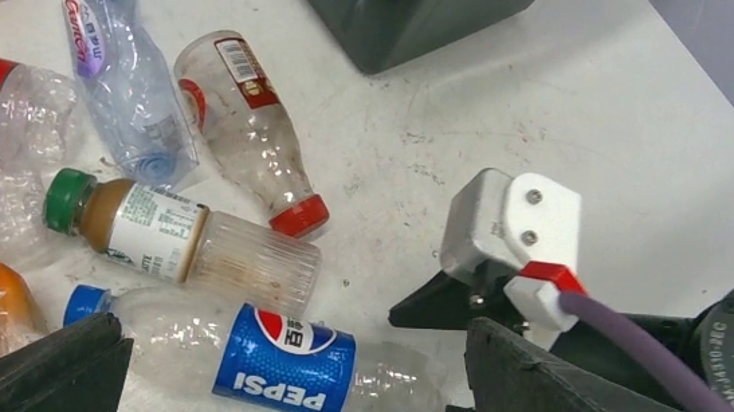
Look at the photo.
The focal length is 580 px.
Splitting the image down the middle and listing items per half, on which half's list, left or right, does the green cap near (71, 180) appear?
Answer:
left
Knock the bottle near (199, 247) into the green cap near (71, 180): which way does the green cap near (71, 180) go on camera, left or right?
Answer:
left
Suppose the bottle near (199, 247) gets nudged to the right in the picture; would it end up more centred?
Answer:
yes
